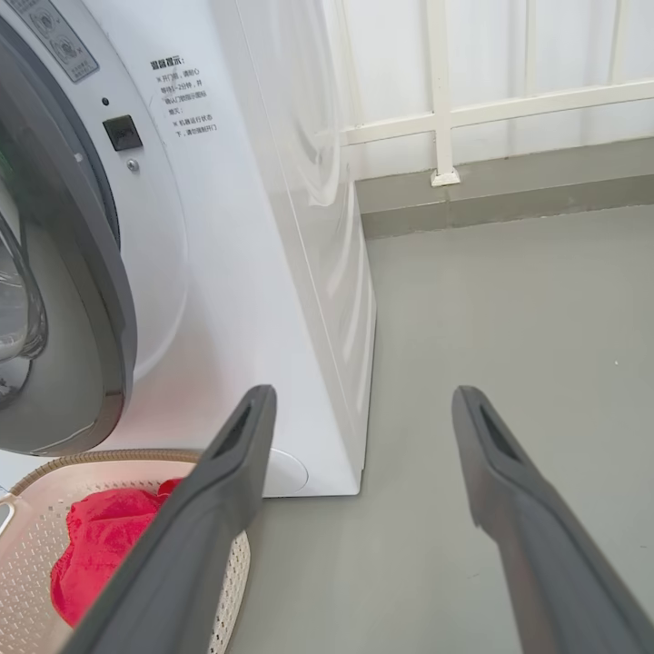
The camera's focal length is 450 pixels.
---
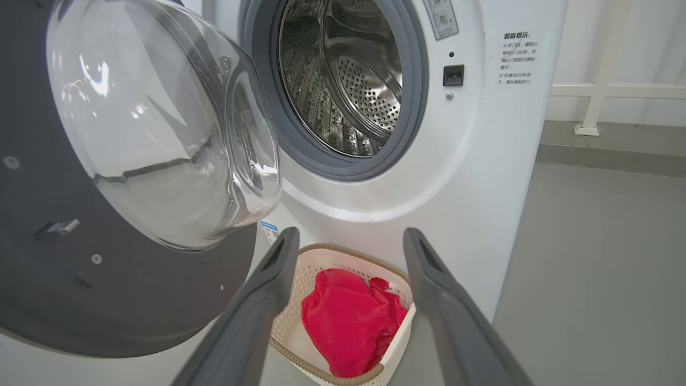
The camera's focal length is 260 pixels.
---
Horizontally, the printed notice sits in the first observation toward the left.
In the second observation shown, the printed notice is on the right.
